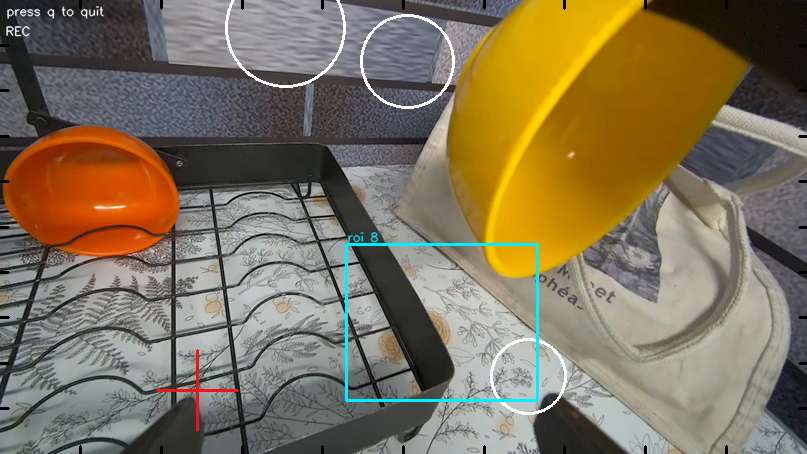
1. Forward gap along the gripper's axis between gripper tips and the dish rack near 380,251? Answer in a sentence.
For the fingertips to be even with the dish rack near 380,251, the arm must advance 18.9 cm.
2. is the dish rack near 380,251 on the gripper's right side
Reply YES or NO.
YES
